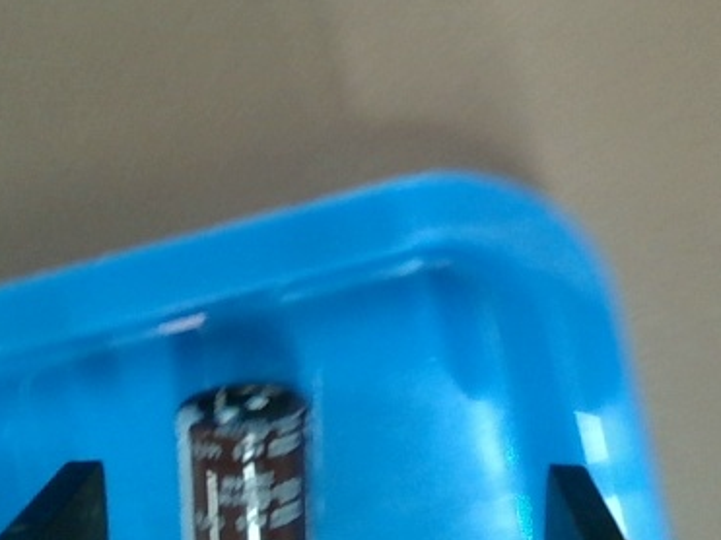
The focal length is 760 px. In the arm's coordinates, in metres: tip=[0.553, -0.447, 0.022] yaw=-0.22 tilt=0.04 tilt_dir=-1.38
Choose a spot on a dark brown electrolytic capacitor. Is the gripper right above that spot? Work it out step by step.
Dark brown electrolytic capacitor: pixel (241, 504)
Spot straight below the gripper: (330, 459)
Offset right in the picture ~ -0.017 m
Offset up in the picture ~ 0.004 m
Picture right, in the arm's axes = (cos(yaw), sin(yaw)) = (cos(-0.22), sin(-0.22)) = (0.976, -0.218)
Picture up, in the arm's axes = (-sin(yaw), cos(yaw)) = (0.218, 0.976)
Move = offset right * picture right + offset up * picture up = -0.017 * (0.976, -0.218) + 0.004 * (0.218, 0.976) = (-0.016, 0.008) m
Target = tip + move = (0.553, -0.447) + (-0.016, 0.008) = (0.537, -0.439) m
Length of the move = sqrt((-0.016)**2 + 0.008**2) = 0.018 m
Lined up (within 0.02 m)? 0.018 < 0.02, so yes
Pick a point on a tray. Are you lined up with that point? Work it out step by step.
Tray: pixel (389, 216)
Spot straight below the gripper: (330, 459)
Offset right in the picture ~ 0.015 m
Offset up in the picture ~ 0.065 m
Picture right, in the arm's axes = (cos(yaw), sin(yaw)) = (cos(-0.22), sin(-0.22)) = (0.976, -0.218)
Picture up, in the arm's axes = (-sin(yaw), cos(yaw)) = (0.218, 0.976)
Move = offset right * picture right + offset up * picture up = 0.015 * (0.976, -0.218) + 0.065 * (0.218, 0.976) = (0.029, 0.060) m
Target = tip + move = (0.553, -0.447) + (0.029, 0.060) = (0.582, -0.387) m
Length of the move = sqrt(0.029**2 + 0.060**2) = 0.067 m
Lined up (within 0.02 m)? 0.067 >= 0.02, so no
